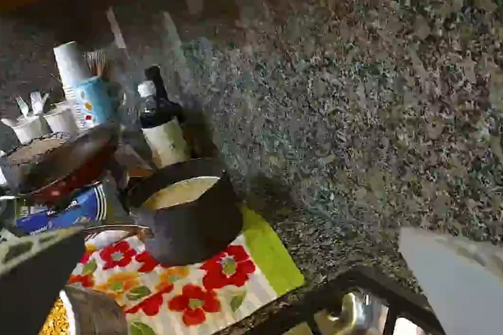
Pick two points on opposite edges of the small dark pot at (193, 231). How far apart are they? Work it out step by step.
Physical span ≈ 12.6 cm
Edges: (149, 229), (234, 191)
Span in pixels = √((234 - 149)² + (229 - 191)²) = 93 px
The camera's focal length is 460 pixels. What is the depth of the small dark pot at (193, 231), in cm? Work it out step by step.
Depth = focal length · physical span / span in pixels = 460 · 12.6 / 93 = 62.3 cm
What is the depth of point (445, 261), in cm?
8.7
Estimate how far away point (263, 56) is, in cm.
60.7
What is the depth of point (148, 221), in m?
0.593
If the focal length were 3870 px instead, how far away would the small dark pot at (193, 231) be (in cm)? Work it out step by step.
Depth = focal length · physical span / span in pixels = 3870 · 12.6 / 93 = 524.3 cm
